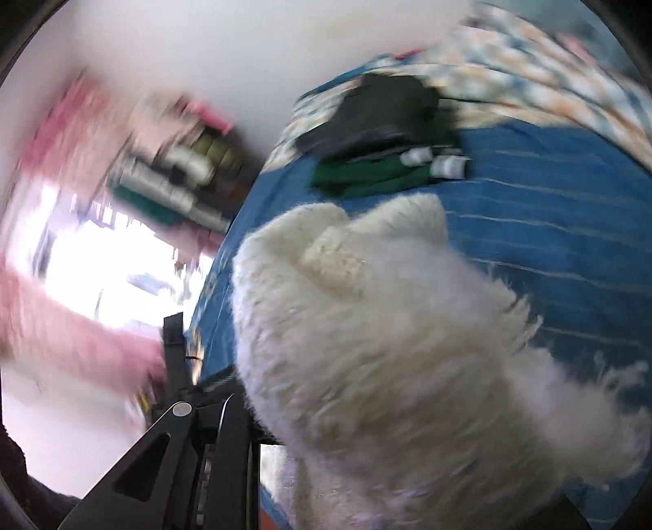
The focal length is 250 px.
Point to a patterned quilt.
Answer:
(549, 73)

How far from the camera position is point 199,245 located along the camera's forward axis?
1.75 meters

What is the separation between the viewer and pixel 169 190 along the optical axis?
4.966ft

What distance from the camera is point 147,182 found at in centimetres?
141.9

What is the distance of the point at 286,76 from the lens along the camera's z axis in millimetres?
976

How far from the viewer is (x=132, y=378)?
1.47 metres

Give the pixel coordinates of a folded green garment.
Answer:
(375,175)

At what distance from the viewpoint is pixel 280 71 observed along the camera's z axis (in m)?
0.95
